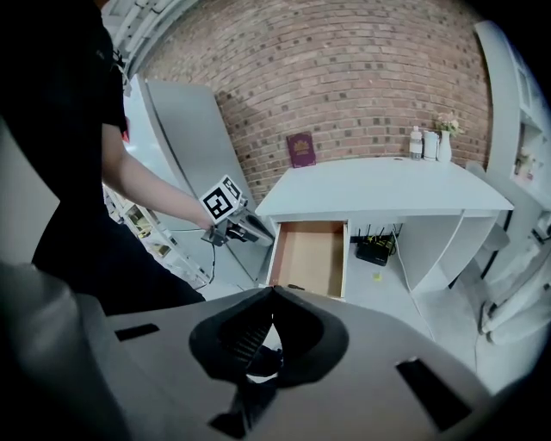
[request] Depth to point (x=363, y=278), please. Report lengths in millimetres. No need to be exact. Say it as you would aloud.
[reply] eight hundred twenty-three millimetres
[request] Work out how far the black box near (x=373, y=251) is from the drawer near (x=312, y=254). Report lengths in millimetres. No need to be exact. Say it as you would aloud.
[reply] seven hundred thirty-six millimetres
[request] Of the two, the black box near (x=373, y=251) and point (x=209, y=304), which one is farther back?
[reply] the black box near (x=373, y=251)
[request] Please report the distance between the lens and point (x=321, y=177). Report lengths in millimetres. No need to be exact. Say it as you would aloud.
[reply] six hundred eighteen millimetres
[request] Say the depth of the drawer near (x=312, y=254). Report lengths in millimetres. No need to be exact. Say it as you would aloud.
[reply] five hundred eighty-five millimetres
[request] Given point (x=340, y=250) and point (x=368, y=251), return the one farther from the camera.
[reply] point (x=368, y=251)
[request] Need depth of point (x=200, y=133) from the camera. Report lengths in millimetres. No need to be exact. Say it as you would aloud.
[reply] five hundred ninety-nine millimetres
